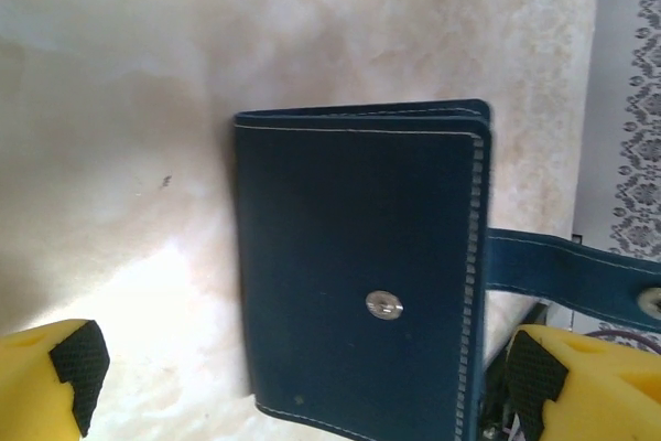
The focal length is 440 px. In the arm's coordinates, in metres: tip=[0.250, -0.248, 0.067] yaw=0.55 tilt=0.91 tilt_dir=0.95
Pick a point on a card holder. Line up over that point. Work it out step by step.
Card holder: pixel (370, 254)
Where the gripper would land: (167, 285)
Offset right in the image ≈ 0.035 m
Offset up in the image ≈ 0.010 m
Image right, in the arm's axes = (cos(yaw), sin(yaw)) = (cos(0.55), sin(0.55)) = (0.853, 0.523)
Image up, in the arm's axes = (-sin(yaw), cos(yaw)) = (-0.523, 0.853)
Move = offset right × image right + offset up × image up = 0.035 × (0.853, 0.523) + 0.010 × (-0.523, 0.853) = (0.025, 0.027) m
Target = tip + move = (0.250, -0.248) + (0.025, 0.027) = (0.275, -0.221) m
Length of the move = √(0.025² + 0.027²) = 0.037 m
Lined up before moving (within 0.02 m)? 0.037 ≥ 0.02, so no
